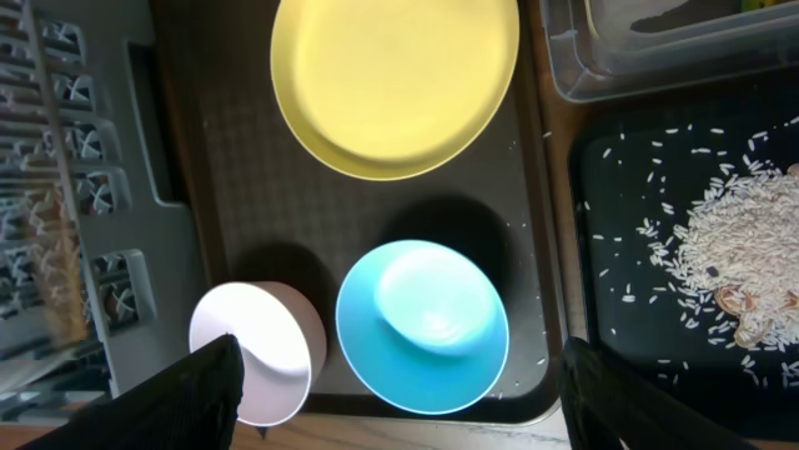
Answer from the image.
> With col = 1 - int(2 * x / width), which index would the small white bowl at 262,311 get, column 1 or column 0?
column 1
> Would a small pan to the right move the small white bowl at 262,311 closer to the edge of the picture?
yes
